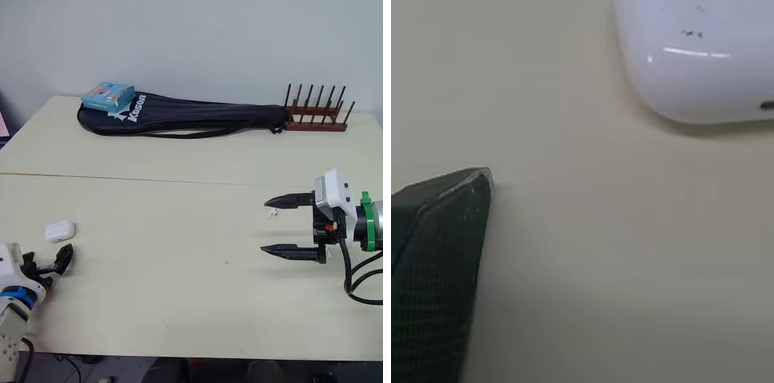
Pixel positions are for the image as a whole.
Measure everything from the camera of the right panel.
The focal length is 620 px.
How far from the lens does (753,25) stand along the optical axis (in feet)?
0.34

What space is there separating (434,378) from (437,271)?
1.2 centimetres

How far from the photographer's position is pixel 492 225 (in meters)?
0.11

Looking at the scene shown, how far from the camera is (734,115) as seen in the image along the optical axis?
0.352 ft

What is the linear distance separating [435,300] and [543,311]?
0.076 ft

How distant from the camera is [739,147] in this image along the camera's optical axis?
0.373 ft

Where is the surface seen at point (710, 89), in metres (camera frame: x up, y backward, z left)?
(0.017, -0.102, -0.022)

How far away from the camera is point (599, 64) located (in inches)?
4.93

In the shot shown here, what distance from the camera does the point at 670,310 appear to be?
97mm

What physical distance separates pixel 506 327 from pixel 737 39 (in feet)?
0.20

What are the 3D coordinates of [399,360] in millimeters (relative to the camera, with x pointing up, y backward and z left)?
(-17, -69, 19)

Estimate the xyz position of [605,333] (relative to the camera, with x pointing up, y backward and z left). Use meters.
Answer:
(-0.021, -0.096, -0.004)

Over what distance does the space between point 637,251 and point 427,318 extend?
3.8 centimetres

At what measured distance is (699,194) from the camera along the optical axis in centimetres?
10.9

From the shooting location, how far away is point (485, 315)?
98 mm

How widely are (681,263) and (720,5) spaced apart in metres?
0.05

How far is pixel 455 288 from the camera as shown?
0.281 ft
